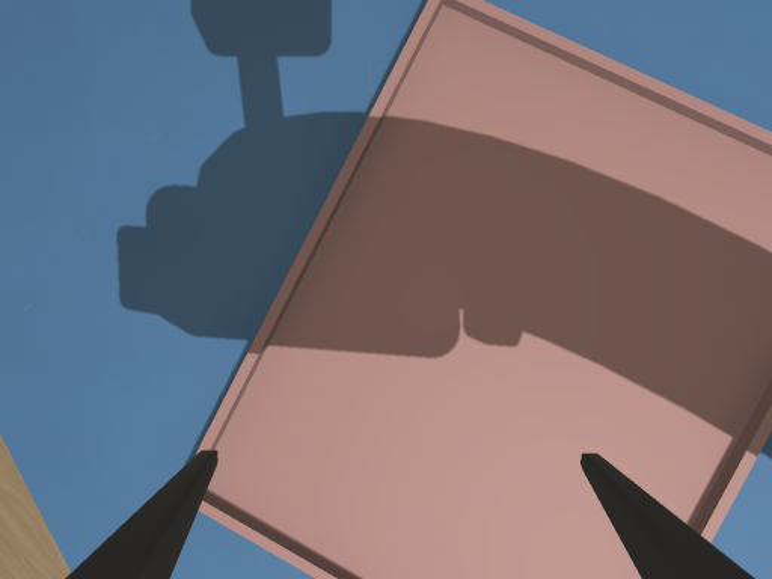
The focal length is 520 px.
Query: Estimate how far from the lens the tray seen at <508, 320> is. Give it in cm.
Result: Approximately 22 centimetres
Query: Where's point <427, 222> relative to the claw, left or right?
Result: Right
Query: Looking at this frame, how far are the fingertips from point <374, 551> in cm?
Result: Approximately 10 centimetres
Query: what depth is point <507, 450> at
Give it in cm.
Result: Approximately 22 centimetres
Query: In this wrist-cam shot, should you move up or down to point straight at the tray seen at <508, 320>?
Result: Up
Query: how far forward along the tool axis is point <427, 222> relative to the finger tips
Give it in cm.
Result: Approximately 9 centimetres
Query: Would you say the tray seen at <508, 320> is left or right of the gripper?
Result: Right
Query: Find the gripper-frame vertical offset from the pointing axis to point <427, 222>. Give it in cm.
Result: 6 centimetres up
